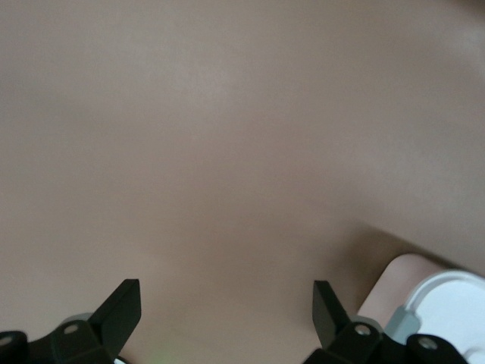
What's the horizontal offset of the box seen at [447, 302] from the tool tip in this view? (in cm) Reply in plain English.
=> 30.4 cm right to line up with the box seen at [447, 302].
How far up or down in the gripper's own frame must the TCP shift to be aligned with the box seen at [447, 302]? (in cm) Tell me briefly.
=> Move the gripper 13.1 cm down.
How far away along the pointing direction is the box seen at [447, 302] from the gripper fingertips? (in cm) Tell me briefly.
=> About 24.9 cm along the axis.
